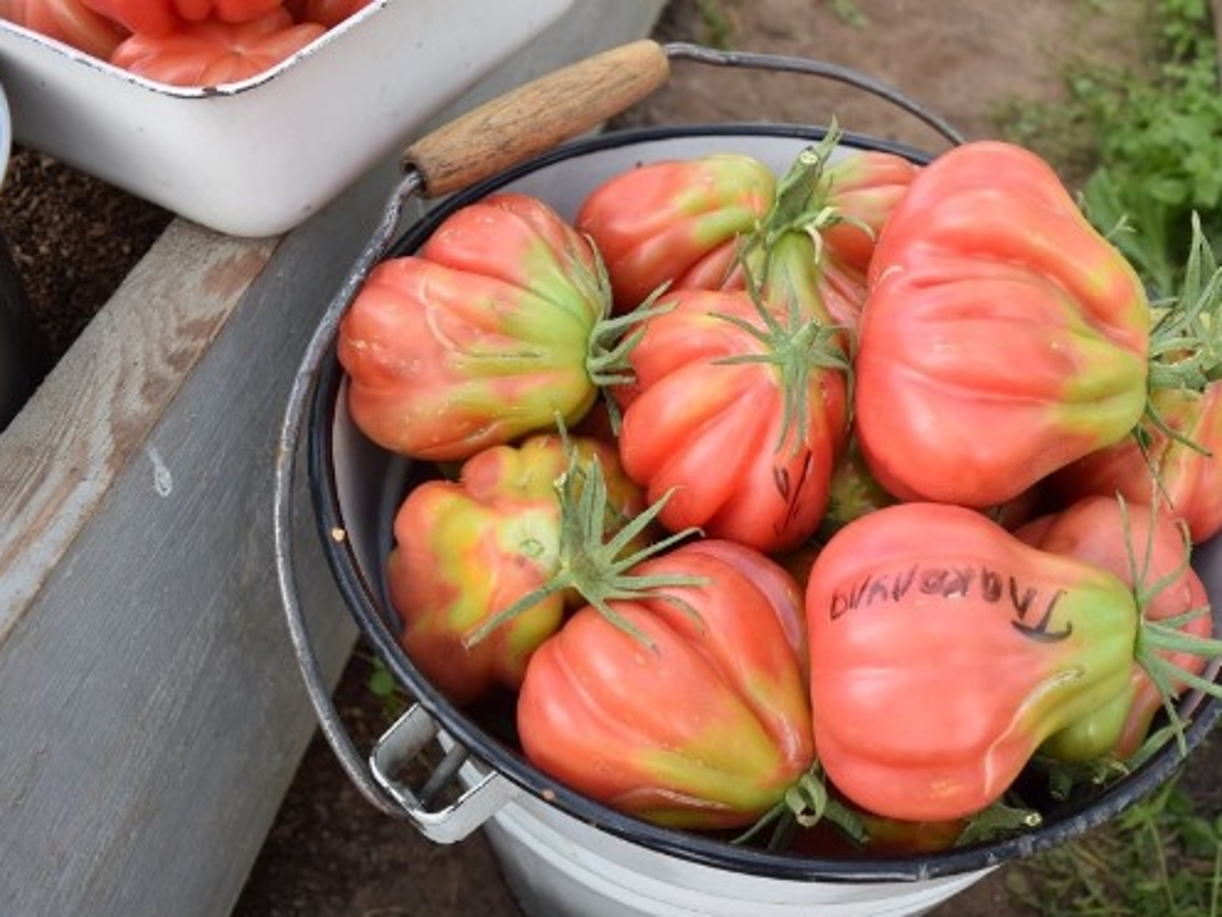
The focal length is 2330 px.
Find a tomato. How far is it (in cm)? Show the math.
Pixel: (994, 334)
Endpoints: (971, 506), (1016, 146)
Size in the image = sqrt((1016 - 971)^2 + (506 - 146)^2) = 363 px
True size: about 10.6 cm
Depth = focal length * true size / size in the image = 2330 * 10.6 / 363 = 68.0 cm
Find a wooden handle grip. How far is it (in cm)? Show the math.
Pixel: (535, 117)
Endpoints: (420, 173), (666, 57)
Size in the image = sqrt((666 - 420)^2 + (173 - 57)^2) = 272 px
True size: about 9.0 cm
Depth = focal length * true size / size in the image = 2330 * 9.0 / 272 = 77.1 cm
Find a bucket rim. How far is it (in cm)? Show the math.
Pixel: (698, 841)
Endpoints: (314, 420), (1127, 804)
Size in the image = sqrt((1127 - 314)^2 + (804 - 420)^2) = 899 px
True size: about 25.3 cm
Depth = focal length * true size / size in the image = 2330 * 25.3 / 899 = 65.6 cm
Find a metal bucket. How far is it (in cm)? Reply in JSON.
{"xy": [627, 859], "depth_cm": 70.5}
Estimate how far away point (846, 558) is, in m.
0.659
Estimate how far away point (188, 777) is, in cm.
79.9
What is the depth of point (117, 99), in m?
0.705
